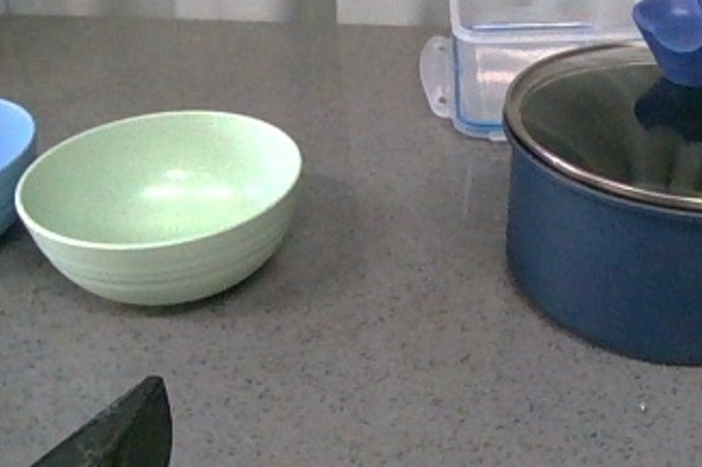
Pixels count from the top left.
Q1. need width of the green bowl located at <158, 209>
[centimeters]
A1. 12.8

